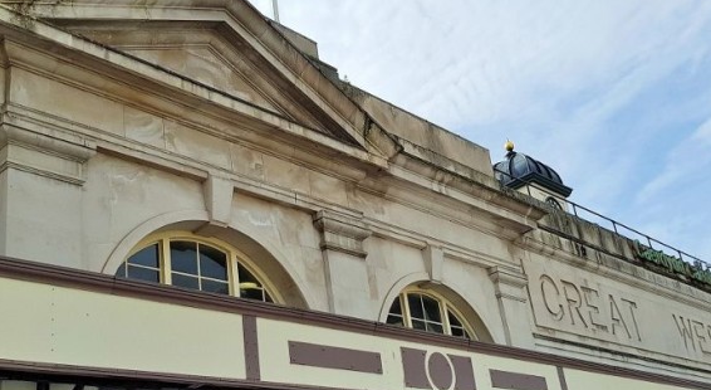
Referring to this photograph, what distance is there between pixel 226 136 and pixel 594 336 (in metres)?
8.77

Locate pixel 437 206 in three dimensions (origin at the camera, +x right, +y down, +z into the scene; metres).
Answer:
(1.35, 0.20, 13.09)

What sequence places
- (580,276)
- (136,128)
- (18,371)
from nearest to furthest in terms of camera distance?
(18,371)
(136,128)
(580,276)

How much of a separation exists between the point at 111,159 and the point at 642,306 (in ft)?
41.5

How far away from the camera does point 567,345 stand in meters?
14.4

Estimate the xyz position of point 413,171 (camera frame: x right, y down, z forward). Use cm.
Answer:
(92, -36, 1261)

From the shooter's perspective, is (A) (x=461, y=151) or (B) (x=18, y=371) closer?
(B) (x=18, y=371)

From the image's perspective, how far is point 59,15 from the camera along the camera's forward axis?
29.1ft

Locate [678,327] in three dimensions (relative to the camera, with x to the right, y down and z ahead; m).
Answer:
(7.60, 3.11, 18.26)

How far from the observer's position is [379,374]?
8.14 metres

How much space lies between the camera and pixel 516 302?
13700 millimetres

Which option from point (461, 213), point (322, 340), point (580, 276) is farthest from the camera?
point (580, 276)

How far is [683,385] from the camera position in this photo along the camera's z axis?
12748 mm

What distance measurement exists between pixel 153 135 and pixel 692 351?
14179 millimetres

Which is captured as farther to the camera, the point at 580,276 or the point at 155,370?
the point at 580,276

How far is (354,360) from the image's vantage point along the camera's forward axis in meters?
7.96

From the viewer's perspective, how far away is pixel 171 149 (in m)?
9.60

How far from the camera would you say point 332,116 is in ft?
38.0

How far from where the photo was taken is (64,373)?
5883 millimetres

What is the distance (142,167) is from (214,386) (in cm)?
343

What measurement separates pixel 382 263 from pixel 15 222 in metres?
5.43

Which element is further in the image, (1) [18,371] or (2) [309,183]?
(2) [309,183]

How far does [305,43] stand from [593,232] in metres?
8.01
